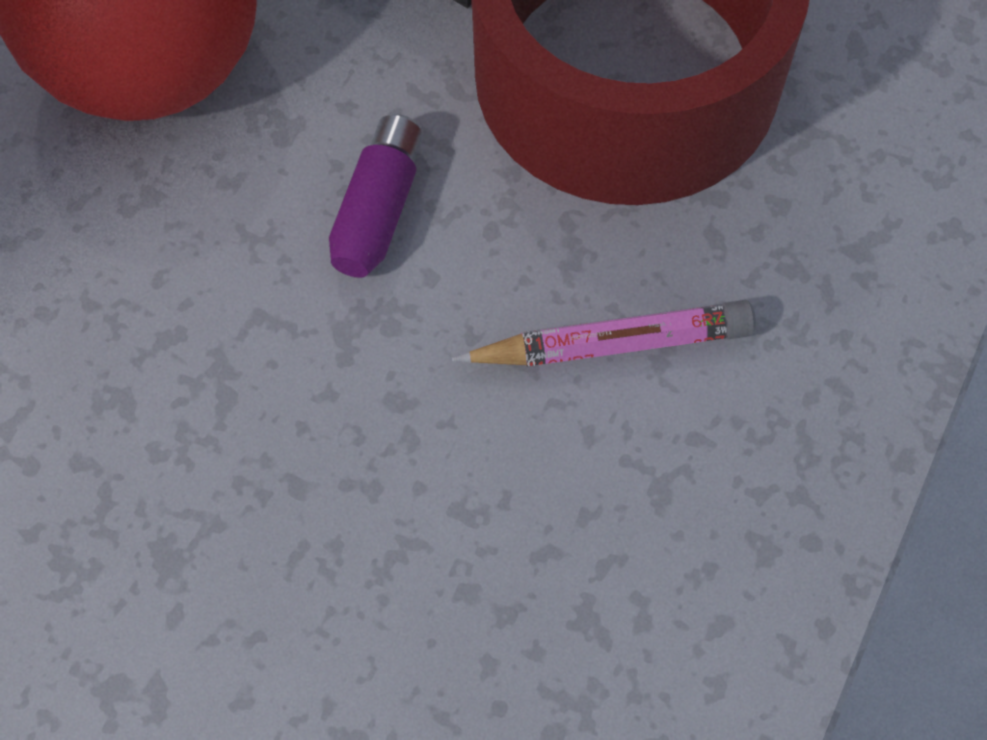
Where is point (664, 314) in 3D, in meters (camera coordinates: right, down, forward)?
(0.048, -0.016, 0.376)

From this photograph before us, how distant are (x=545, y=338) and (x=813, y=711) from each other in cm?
12.2

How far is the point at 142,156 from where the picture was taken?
0.41 m

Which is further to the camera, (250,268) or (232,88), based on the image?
(232,88)

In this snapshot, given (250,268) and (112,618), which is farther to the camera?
(250,268)

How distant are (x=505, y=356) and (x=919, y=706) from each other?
81.0 cm

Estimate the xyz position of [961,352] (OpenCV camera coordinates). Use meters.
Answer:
(0.133, -0.005, 0.382)

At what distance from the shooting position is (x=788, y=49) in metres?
0.37

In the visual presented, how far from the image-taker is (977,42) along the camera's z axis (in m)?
0.42

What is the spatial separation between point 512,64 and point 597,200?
56mm

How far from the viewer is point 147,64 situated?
0.37 meters

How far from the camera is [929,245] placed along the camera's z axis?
395 millimetres

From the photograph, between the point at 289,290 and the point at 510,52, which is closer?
the point at 510,52

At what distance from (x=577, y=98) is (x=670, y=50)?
0.08 metres

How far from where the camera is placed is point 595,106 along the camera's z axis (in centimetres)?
35.9

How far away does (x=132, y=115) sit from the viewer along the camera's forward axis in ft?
1.28

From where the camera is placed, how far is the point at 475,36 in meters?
0.39
